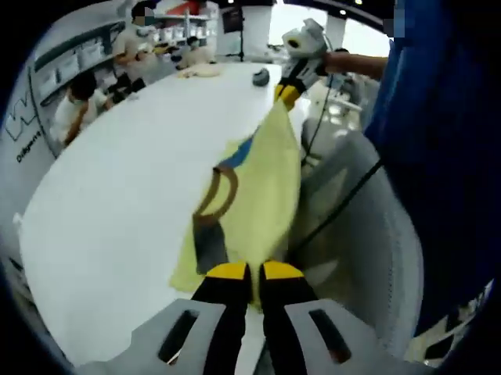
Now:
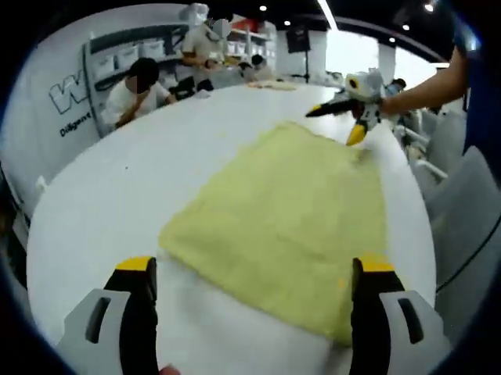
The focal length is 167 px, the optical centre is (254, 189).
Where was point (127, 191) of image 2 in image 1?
[143, 177]
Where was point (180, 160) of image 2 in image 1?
[170, 151]
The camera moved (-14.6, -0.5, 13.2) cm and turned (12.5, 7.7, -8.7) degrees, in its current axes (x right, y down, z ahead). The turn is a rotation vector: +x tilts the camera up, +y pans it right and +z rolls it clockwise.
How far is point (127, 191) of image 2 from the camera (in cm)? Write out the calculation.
Same point in image 1: (143, 177)
Lens distortion: too large to triangulate
Estimated depth ~ 20.2 cm
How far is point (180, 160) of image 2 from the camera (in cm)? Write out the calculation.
Same point in image 1: (170, 151)
Lens distortion: too large to triangulate
Estimated depth ~ 26.0 cm
